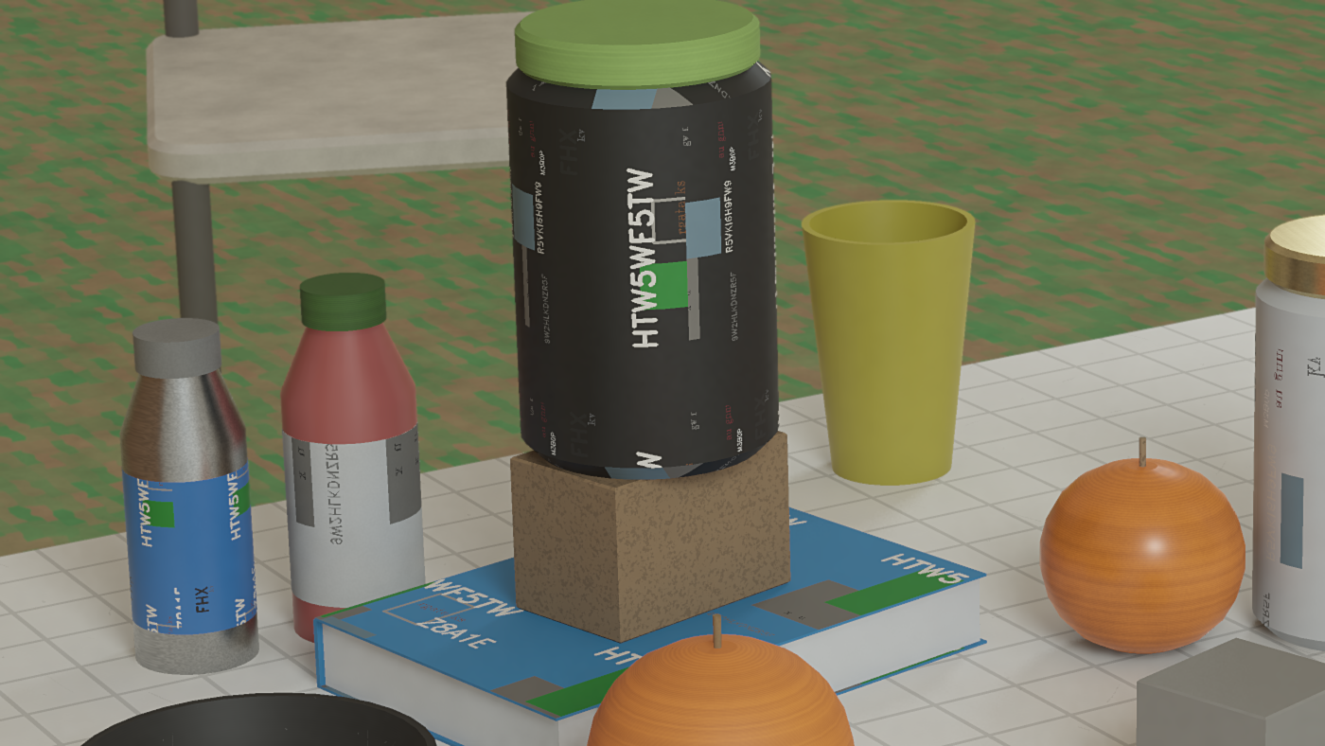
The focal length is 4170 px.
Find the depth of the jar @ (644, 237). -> 136cm
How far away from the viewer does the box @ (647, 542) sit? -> 140cm
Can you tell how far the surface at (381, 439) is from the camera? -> 146cm
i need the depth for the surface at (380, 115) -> 315cm
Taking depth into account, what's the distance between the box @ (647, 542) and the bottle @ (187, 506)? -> 16cm
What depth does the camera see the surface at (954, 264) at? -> 161cm
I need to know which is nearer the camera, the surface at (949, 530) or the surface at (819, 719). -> the surface at (819, 719)
